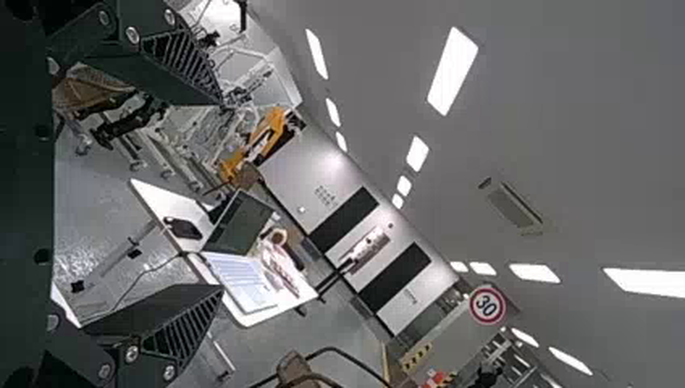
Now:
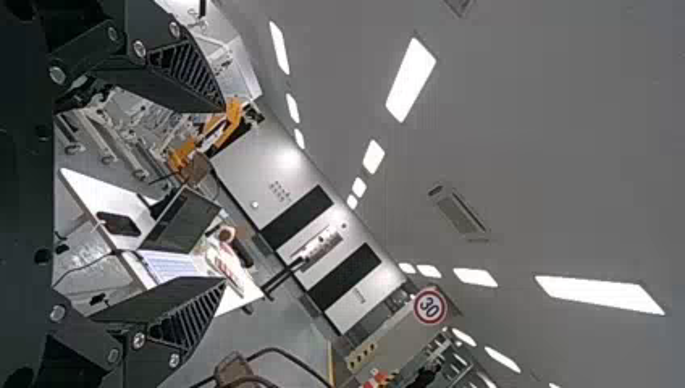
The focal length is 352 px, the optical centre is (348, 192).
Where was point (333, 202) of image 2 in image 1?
[379, 203]
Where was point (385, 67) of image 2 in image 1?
[424, 60]
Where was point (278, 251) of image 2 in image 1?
[327, 254]
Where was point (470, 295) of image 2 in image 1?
[530, 291]
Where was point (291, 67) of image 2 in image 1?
[329, 71]
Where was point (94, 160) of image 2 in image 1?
[155, 176]
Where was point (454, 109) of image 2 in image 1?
[501, 96]
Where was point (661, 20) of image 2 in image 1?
out of view
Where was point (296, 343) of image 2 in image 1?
[350, 344]
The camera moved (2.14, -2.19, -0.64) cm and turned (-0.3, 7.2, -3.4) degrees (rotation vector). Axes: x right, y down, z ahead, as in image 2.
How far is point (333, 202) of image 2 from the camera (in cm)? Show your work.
In image 1: (379, 203)
Lens distortion: small
With the camera's turn undone = (379, 203) rotated by (0.3, -7.2, 3.4) degrees = (334, 202)
Parallax in x = 334 - 333 = 1 px, too small to triangulate
Depth ≈ 990.5 cm
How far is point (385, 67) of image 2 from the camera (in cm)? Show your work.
In image 1: (424, 60)
Lens distortion: small
With the camera's turn undone = (424, 60) rotated by (0.3, -7.2, 3.4) degrees = (386, 64)
Parallax in y = 64 - 67 = -3 px, too small to triangulate
Depth ≈ 353.5 cm
